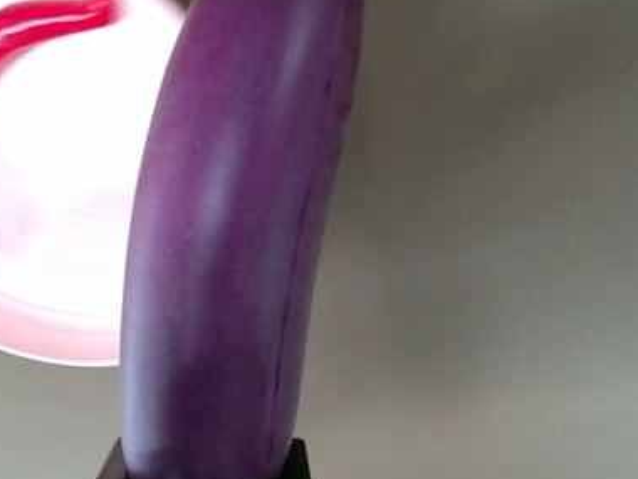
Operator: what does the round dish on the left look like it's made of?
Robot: Probably plastic
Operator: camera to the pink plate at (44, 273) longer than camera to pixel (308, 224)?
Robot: yes
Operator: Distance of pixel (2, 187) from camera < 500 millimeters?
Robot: yes
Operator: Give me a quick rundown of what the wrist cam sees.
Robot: A long, glossy purple eggplant is right in front of the camera, running from the top of the frame to the bottom, with dark gripper tips just visible on either side of its lower end. Behind it on the left is a round, pale pink dish with something bright red on it, partly cut off by the frame. The rest is a plain grayish surface.
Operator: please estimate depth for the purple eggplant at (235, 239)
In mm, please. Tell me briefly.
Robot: I'd say 115 millimeters.
